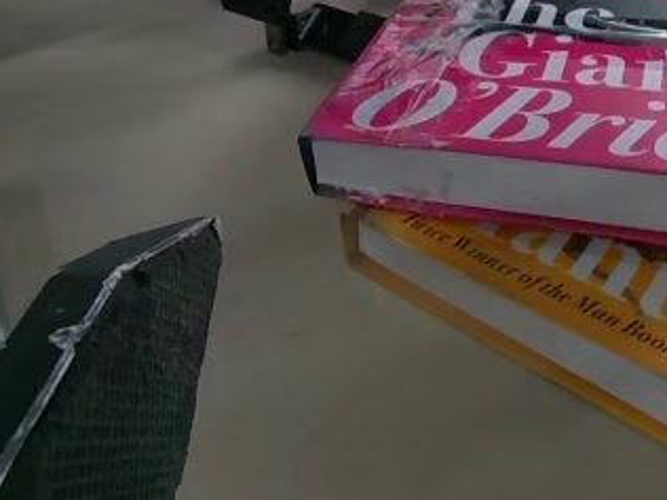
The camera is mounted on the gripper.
<question>is the camera less than 70 centimetres away from the spot at [332, 222]
True or false?</question>
<answer>True.</answer>
<question>How far off is the spot at [494, 68] from the spot at [332, 222]? No need to be exact. Don't use digits.</question>
<answer>Eight centimetres.</answer>
<question>The spot at [551, 477] to the spot at [26, 372], how far? No need to be exact. Don't use digits.</question>
<answer>Twenty centimetres.</answer>
<question>How far off is the spot at [583, 311] from whoever took this picture? No need to be exact. Don't use digits.</question>
<answer>Twenty-five centimetres.</answer>
<question>how far away is the spot at [117, 171] from the camera in this shot
No need to be exact. Don't use digits.</question>
<answer>Thirty-five centimetres.</answer>
<question>Checking: how far is the spot at [583, 311] from the spot at [117, 171]? No need to be exact. Don't use digits.</question>
<answer>Twenty centimetres.</answer>
<question>Say the depth of the spot at [551, 477]. No need to be exact. Don't use digits.</question>
<answer>Twenty-five centimetres.</answer>
